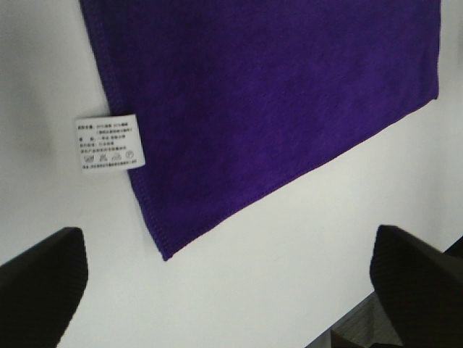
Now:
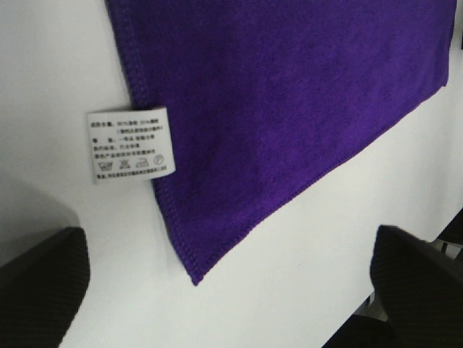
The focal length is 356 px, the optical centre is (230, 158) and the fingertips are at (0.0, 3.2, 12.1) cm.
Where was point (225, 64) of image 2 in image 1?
[190, 81]
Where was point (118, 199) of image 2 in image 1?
[99, 185]
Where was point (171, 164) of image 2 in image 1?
[140, 159]
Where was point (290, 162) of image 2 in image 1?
[258, 164]
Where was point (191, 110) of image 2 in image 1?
[160, 117]
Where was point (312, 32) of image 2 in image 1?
[273, 54]
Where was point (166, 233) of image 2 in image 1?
[141, 216]
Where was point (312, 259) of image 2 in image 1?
[289, 255]
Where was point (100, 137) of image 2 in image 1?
[84, 137]
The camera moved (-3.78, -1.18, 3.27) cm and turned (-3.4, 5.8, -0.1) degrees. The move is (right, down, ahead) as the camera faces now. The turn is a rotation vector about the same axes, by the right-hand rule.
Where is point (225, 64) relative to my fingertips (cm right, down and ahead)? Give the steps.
Same point in image 1: (190, 81)
Lens distortion: small
Without the rotation = (190, 81) rotated by (3.4, -5.8, 0.1) degrees = (152, 57)
Parallax in x = 152 - 225 = -73 px
Pixels from centre = 152 - 230 = -78 px
Depth = (focal length * move right - pixels from centre * move ahead) / parallax = (356 * (-3.78) - (-78) * 3.27) / (-73) = (-1345.68 - (-255.06)) / (-73) = -1090.62 / (-73) = 14.9 cm
Right of the camera = (x - centre x) * depth / focal length = (225 - 230) * 14.9 / 356 = -0.2 cm
Down from the camera = (y - centre y) * depth / focal length = (64 - 158) * 14.9 / 356 = -3.9 cm
Offset = (right, down, depth) - fingertips = (-0.2, -3.9, 14.9) - (0.0, 3.2, 12.1) = (-0.2, -7.1, 2.8) cm
Would the fingertips close on that exact spot? no
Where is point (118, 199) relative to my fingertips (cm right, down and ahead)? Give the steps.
Same point in image 1: (99, 185)
Lens distortion: small
Without the rotation = (99, 185) rotated by (3.4, -5.8, 0.1) degrees = (57, 164)
Parallax in x = 57 - 118 = -61 px
Pixels from centre = 57 - 230 = -173 px
Depth = (focal length * move right - pixels from centre * move ahead) / parallax = (356 * (-3.78) - (-173) * 3.27) / (-61) = (-1345.68 - (-565.71)) / (-61) = -779.97 / (-61) = 12.8 cm
Right of the camera = (x - centre x) * depth / focal length = (118 - 230) * 12.8 / 356 = -4.0 cm
Down from the camera = (y - centre y) * depth / focal length = (199 - 158) * 12.8 / 356 = 1.5 cm
Offset = (right, down, depth) - fingertips = (-4.0, 1.5, 12.8) - (0.0, 3.2, 12.1) = (-4.0, -1.7, 0.7) cm
Would the fingertips close on that exact spot? maybe
